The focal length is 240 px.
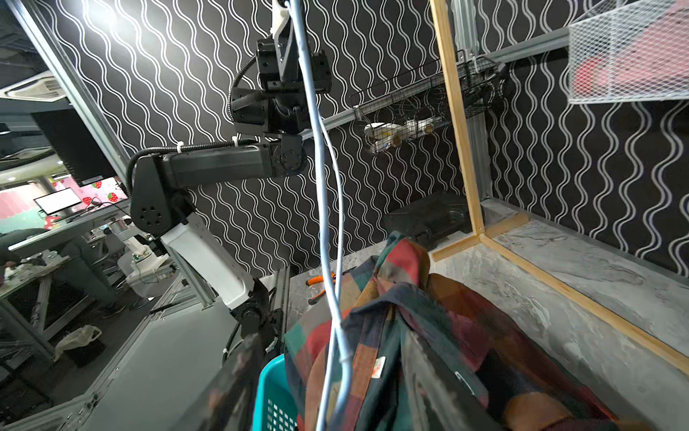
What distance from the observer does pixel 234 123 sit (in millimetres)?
414

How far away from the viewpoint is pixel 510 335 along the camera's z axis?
0.927 ft

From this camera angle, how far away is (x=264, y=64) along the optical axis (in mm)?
351

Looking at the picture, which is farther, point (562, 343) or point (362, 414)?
point (562, 343)

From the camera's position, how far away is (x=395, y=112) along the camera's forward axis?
727 mm

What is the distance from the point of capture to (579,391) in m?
0.248

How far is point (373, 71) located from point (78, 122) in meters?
0.821

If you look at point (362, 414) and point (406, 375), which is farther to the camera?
point (362, 414)

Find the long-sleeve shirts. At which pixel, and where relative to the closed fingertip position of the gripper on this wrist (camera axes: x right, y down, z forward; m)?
(447, 336), offset (0.104, 0.057, 0.129)

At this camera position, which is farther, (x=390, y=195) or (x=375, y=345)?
(x=390, y=195)

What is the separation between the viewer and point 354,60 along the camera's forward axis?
2.219 ft

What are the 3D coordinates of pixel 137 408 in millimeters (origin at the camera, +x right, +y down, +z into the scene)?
(-462, 426, 561)

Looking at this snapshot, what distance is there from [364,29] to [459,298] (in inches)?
26.22

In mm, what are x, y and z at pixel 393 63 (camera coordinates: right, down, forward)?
(166, -398, 693)

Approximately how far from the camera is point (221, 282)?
0.478 m

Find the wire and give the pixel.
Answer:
(320,168)

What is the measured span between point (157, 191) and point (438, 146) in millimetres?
765

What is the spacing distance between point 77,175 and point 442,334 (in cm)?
95.0

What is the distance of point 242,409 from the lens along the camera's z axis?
6.4cm
